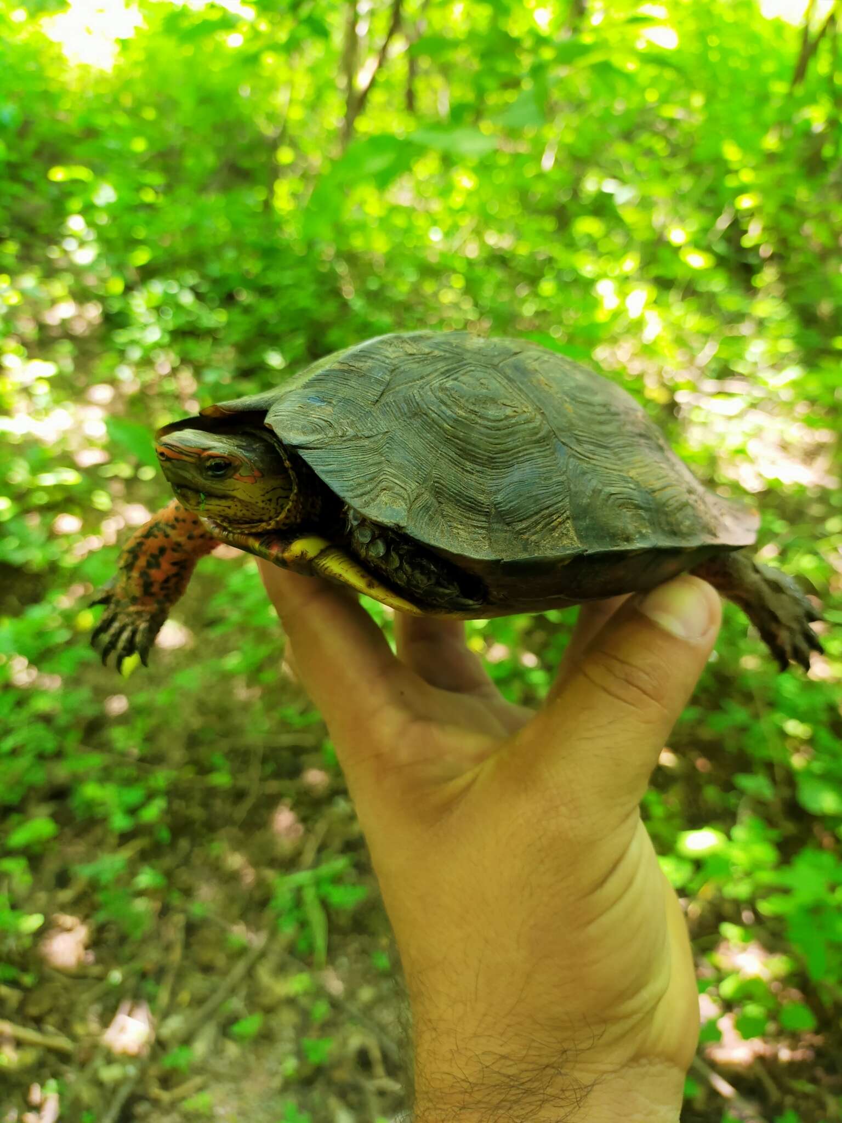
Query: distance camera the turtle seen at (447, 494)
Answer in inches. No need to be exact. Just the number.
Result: 7
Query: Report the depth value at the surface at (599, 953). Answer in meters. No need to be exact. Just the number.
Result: 0.17
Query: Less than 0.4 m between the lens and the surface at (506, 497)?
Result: Yes.
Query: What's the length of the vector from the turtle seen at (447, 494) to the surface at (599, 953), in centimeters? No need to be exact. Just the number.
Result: 12
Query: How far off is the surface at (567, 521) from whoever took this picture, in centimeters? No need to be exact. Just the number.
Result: 19
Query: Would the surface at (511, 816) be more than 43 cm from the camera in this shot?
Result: No.
